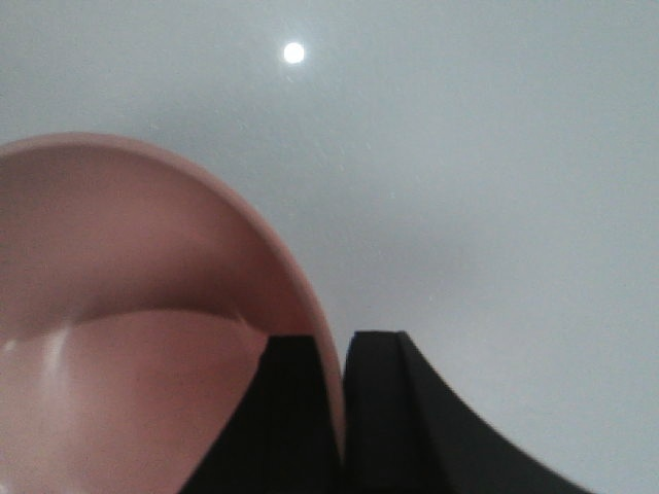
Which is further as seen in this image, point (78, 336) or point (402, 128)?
point (402, 128)

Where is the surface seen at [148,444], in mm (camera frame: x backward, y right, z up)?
(-153, -53, -63)

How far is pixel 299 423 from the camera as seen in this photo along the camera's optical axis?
86mm

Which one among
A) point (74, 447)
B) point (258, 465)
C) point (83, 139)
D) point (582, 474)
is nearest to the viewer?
point (258, 465)

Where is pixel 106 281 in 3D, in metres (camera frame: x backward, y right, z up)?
(-0.156, -0.067, -0.014)

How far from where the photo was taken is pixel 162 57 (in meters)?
0.261

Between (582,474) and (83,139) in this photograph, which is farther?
(83,139)

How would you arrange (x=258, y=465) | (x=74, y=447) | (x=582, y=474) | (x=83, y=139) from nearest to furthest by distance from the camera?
(x=258, y=465) < (x=74, y=447) < (x=582, y=474) < (x=83, y=139)

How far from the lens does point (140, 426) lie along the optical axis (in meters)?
0.154

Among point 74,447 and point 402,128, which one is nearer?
point 74,447

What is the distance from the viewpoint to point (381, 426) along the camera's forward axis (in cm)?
8.5

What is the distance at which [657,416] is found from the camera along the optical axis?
0.217m

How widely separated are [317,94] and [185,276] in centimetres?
13.2

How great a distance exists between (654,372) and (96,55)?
0.303m

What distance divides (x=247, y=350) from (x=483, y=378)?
116 mm

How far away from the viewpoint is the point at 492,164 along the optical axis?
242 millimetres

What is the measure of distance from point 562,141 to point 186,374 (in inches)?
7.78

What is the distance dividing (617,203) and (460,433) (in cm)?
20.0

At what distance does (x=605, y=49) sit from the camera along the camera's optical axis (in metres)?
0.252

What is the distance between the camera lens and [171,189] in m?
0.144

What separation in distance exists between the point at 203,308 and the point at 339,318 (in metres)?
0.082

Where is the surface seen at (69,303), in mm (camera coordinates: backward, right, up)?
(-156, -79, -21)

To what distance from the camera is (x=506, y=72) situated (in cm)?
25.1
